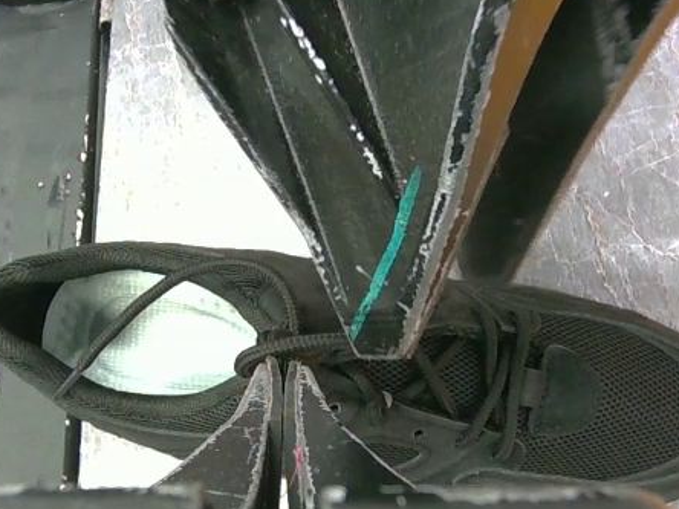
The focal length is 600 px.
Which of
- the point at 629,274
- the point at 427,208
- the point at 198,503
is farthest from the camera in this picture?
the point at 629,274

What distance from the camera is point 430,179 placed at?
0.306ft

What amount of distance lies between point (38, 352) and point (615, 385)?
7.45 inches

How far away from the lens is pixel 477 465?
0.655 ft

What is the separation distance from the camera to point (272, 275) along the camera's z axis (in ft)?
0.637

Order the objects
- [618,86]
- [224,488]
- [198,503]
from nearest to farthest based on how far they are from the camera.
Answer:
1. [198,503]
2. [224,488]
3. [618,86]

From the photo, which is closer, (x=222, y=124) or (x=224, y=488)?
(x=224, y=488)

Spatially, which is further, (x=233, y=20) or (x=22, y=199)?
(x=22, y=199)

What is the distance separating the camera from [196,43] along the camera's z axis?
0.346ft

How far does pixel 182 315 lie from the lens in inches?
9.44

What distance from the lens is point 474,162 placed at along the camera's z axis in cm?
9.2

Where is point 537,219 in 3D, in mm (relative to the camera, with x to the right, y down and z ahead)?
(44, -8, 138)

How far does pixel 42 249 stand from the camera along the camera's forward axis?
30.5 cm

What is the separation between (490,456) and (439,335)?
45mm

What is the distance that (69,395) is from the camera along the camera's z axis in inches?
7.59

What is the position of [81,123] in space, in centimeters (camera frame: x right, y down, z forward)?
(-13.9, -7.1, 31.9)

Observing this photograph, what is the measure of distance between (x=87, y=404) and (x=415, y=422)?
0.110 m

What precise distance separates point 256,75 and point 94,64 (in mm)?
257

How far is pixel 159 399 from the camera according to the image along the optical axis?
0.195 m

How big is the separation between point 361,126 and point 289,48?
20mm

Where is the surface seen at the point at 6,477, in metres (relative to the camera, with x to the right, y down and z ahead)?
(-0.167, 0.112, 0.279)

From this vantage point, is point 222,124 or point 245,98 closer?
point 245,98
